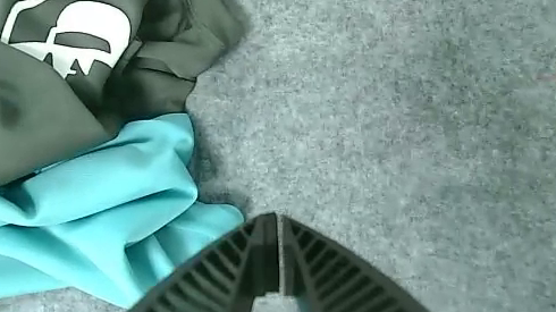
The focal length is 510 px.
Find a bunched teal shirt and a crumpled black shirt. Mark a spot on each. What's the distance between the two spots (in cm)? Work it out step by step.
Bunched teal shirt: at (89, 210), depth ≈ 25.6 cm
Crumpled black shirt: at (73, 39), depth ≈ 26.5 cm
Offset across the image ≈ 8.8 cm
Depth offset = 26.5 − 25.6 = 0.9 cm
Distance = √(offset across the image² + depth offset²) = √(8.8² + 0.9²) = 8.8 cm
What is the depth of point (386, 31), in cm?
29.0
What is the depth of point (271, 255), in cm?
12.1
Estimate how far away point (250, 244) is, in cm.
11.8
